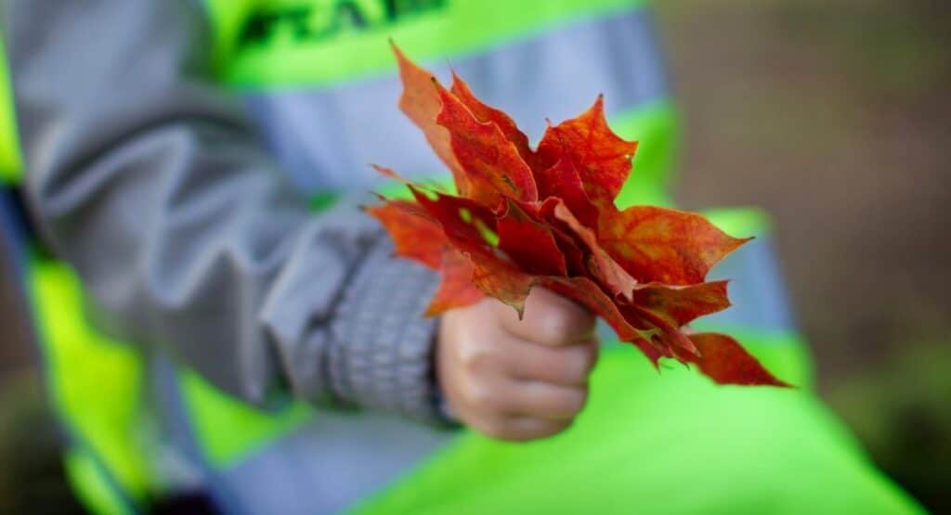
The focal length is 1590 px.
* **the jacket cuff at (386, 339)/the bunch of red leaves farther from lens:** The jacket cuff
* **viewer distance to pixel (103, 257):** 30.2 inches
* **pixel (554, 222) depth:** 20.7 inches
